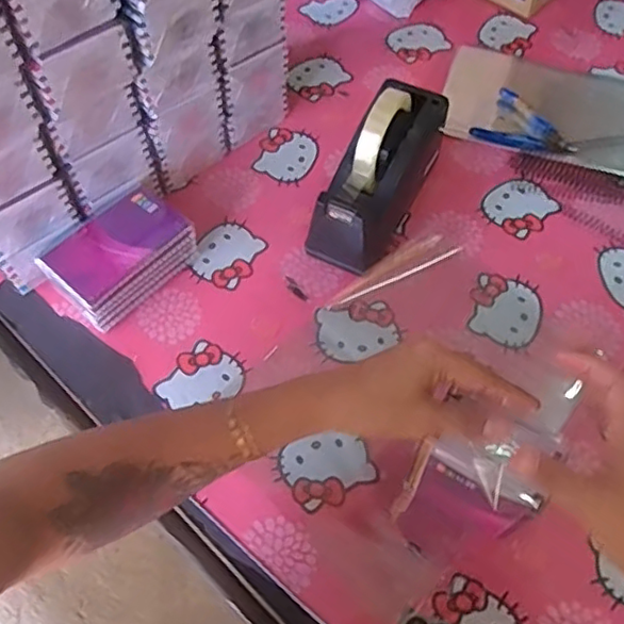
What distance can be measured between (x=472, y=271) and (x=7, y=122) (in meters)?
0.468

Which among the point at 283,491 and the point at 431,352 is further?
the point at 283,491

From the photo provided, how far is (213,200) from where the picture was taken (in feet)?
2.465

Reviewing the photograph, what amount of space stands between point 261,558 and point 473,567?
0.178 metres

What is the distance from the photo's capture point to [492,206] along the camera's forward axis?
0.741m

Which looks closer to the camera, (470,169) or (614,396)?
(614,396)

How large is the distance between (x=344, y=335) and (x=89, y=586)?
1.036m

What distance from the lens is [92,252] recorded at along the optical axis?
672 millimetres

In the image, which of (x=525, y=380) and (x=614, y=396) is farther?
(x=525, y=380)

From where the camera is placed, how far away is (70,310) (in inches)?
26.58

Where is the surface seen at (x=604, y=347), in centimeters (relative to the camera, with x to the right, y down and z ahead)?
(29.0, 3.5, 64.1)

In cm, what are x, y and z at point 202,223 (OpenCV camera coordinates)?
(-12.3, -10.0, 72.7)

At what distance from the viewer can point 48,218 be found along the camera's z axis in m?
0.640

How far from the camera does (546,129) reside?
79.6cm

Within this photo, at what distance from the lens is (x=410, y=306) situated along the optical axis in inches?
26.33

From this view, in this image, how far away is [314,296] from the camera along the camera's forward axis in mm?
681

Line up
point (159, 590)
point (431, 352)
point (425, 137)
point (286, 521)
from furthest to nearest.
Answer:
point (159, 590) → point (425, 137) → point (286, 521) → point (431, 352)

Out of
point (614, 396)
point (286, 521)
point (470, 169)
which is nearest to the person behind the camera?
point (614, 396)

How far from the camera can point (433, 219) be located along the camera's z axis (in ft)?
2.385

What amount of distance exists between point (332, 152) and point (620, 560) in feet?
1.834

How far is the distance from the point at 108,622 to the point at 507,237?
1140 millimetres

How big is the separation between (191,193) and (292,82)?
21.9cm

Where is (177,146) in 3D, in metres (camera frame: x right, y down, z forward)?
(-0.149, -0.183, 0.713)
